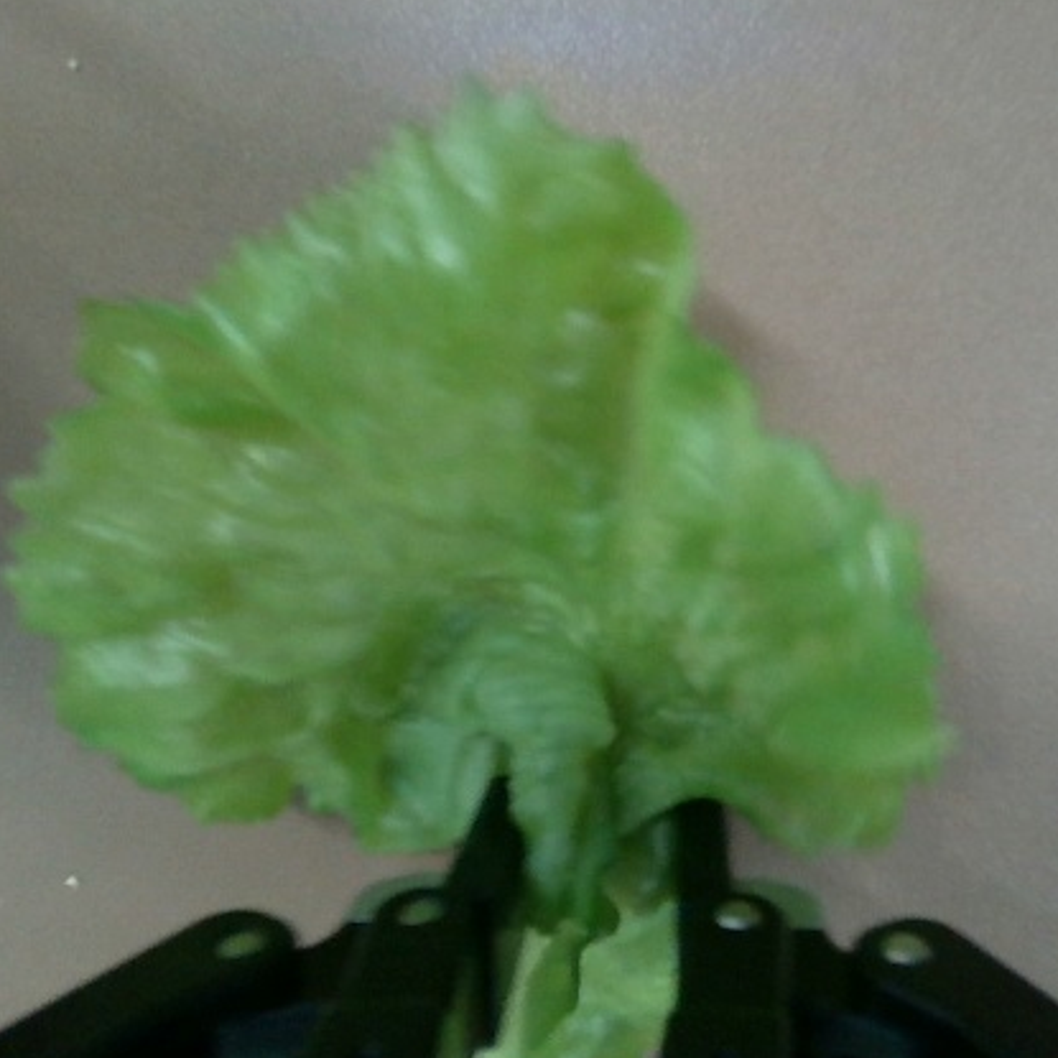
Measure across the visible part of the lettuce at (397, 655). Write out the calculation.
True size ≈ 9.7 cm
Opposite edges: (191, 805), (753, 398)
Apparent size = √((753 − 191)² + (805 − 398)²) = 694 px
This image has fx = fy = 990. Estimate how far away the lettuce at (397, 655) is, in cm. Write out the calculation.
Depth = focal length × true size / apparent size = 990 × 9.7 / 694 = 13.8 cm
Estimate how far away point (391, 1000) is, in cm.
9.7
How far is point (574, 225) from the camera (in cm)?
12.6
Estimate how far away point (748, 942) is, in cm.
11.2
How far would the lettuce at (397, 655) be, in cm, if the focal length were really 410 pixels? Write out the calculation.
Depth = focal length × true size / apparent size = 410 × 9.7 / 694 = 5.7 cm
